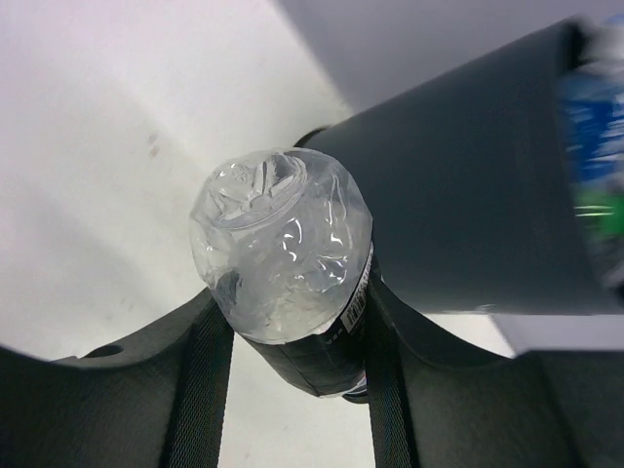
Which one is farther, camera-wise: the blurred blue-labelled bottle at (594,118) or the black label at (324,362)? The blurred blue-labelled bottle sits farther back.
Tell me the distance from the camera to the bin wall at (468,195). That's 0.27 m.
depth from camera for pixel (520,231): Close to 0.25 m.
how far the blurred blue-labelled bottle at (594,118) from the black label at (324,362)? It's about 0.27 m.
